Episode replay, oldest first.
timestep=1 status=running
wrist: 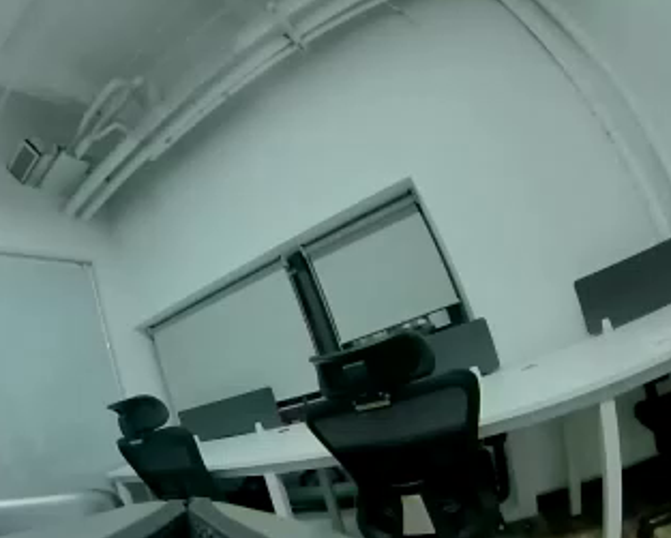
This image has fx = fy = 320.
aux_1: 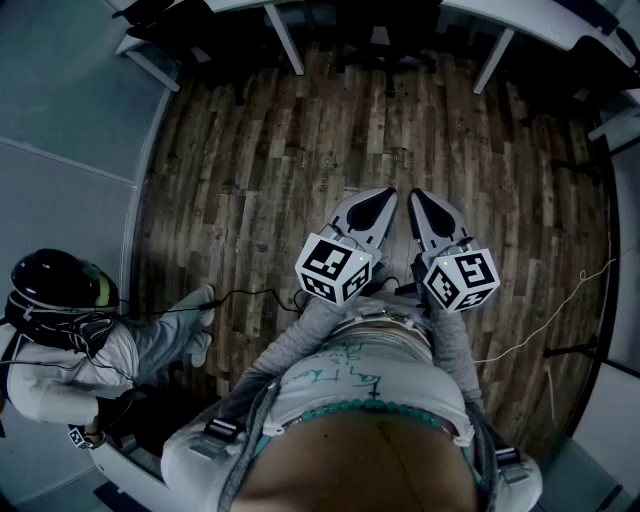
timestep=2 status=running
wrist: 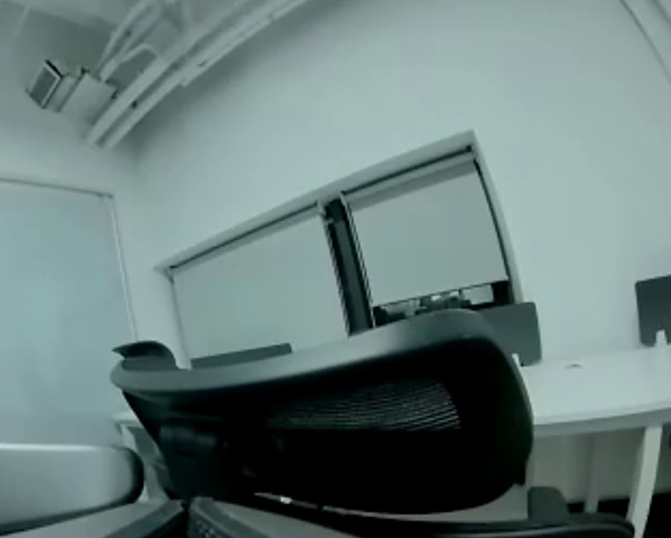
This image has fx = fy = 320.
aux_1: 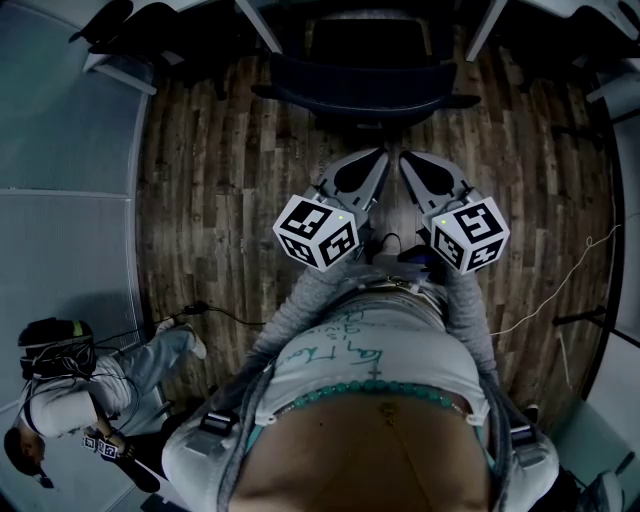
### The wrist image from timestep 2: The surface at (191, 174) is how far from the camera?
Around 209 cm.

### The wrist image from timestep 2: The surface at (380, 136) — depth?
That's 167 cm.

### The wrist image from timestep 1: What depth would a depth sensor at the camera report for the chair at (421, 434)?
Approximately 83 cm.

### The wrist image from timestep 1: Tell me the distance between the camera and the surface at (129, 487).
The camera is 136 cm from the surface at (129, 487).

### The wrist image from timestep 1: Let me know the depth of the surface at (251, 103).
The depth is 211 cm.

